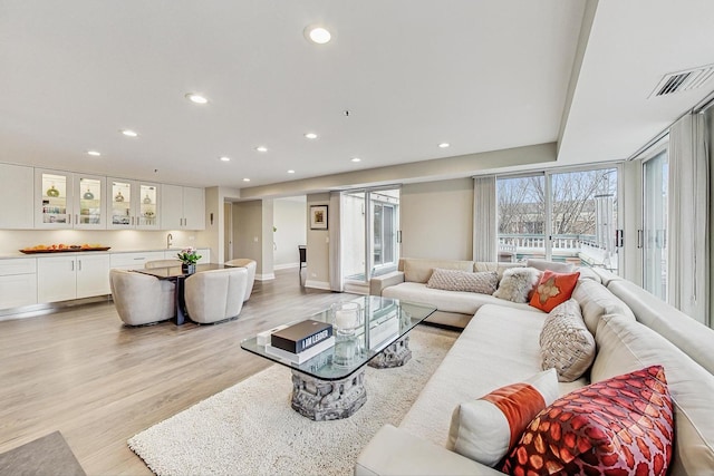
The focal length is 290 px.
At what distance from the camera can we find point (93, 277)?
5.26 meters

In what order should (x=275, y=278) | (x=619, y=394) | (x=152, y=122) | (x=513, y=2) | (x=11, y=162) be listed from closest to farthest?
(x=619, y=394)
(x=513, y=2)
(x=152, y=122)
(x=11, y=162)
(x=275, y=278)

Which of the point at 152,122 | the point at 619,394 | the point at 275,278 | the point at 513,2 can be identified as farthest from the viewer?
the point at 275,278

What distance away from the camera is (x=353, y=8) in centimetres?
148

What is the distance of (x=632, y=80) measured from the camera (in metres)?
1.83

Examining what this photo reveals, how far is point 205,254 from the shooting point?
6.94 meters

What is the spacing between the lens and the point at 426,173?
456 cm

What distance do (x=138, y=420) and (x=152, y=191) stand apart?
18.6 feet

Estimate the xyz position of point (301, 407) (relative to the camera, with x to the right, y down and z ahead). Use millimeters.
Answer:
(-385, 1181, 2002)

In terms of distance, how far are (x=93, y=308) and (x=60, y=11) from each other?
515cm

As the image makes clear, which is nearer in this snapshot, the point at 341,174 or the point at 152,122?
the point at 152,122

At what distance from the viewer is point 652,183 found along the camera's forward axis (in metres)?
3.49

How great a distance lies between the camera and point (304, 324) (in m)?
2.13

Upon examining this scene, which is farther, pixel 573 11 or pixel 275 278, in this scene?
pixel 275 278

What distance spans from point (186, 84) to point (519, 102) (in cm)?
278

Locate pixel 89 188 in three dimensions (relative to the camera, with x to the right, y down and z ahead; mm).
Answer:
(-5021, -923, 5402)

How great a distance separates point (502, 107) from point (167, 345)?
4.31 m

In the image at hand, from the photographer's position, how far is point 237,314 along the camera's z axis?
4.27 meters

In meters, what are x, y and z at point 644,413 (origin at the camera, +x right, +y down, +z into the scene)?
(0.76, 0.47, 0.76)

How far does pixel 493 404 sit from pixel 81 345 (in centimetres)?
432

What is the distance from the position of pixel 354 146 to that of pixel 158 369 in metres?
3.25

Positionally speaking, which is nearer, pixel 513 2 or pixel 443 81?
pixel 513 2

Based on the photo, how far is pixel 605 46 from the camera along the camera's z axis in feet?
4.88
